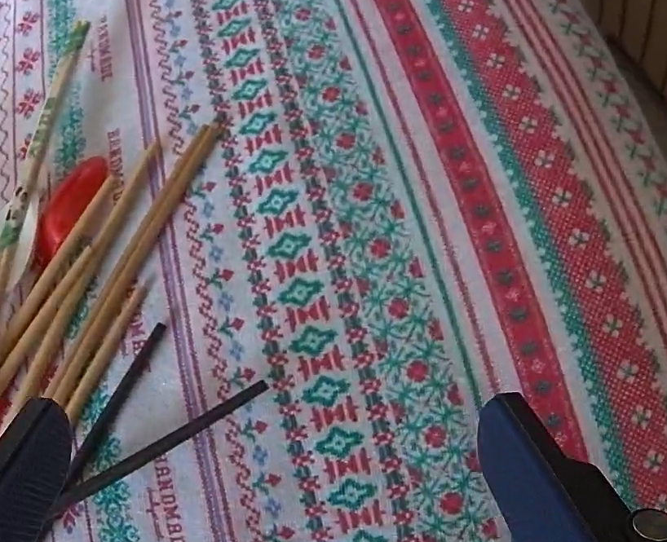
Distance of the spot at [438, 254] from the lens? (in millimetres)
That's 203 millimetres.
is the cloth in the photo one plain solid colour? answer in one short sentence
no, it's covered in red, green and other coloured patterns.
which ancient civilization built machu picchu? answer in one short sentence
machu picchu was built by the inca.
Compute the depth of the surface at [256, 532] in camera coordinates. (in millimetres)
Close to 195 millimetres.
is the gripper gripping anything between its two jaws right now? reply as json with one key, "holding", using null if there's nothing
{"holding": null}
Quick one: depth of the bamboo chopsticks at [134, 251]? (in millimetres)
Roughly 233 millimetres from the viewpoint.
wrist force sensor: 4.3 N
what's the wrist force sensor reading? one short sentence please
the wrist force sensor reads 4.3 N.
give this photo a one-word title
patterns
